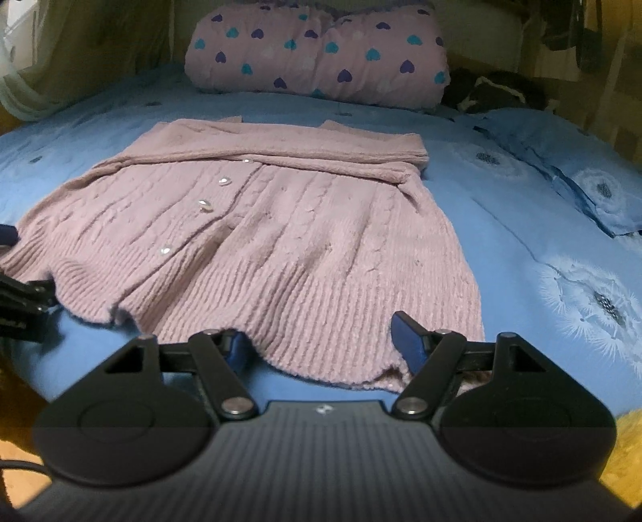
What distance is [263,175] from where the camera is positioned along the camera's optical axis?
316 mm

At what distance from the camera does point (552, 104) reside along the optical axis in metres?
0.863

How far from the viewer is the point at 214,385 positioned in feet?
0.212

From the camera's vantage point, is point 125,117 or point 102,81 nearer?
point 125,117

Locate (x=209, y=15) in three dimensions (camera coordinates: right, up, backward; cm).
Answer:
(-40.6, 80.9, -73.9)

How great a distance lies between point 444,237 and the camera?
0.243 m

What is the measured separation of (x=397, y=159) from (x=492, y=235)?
0.161 meters

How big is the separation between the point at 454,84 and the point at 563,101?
0.508 meters

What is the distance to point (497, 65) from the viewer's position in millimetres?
1105

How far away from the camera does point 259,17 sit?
29.02 inches

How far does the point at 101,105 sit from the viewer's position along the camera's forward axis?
30.28 inches

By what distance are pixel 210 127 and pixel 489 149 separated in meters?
0.563

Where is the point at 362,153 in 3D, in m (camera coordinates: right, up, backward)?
(0.047, 0.123, -0.368)

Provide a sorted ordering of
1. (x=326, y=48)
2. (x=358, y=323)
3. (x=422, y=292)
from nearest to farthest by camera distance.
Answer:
(x=358, y=323) → (x=422, y=292) → (x=326, y=48)

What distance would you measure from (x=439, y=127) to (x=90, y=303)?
30.29 inches

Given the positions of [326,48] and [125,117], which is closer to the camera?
[125,117]

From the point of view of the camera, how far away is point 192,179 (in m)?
0.300

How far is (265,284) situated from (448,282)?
122mm

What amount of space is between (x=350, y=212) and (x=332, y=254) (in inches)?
2.73

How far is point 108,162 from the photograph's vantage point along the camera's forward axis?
0.315 metres

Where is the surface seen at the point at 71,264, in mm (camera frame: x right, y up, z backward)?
(-182, -11, -155)

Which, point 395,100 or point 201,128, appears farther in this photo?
point 395,100

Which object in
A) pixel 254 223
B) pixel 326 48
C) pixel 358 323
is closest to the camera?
pixel 358 323
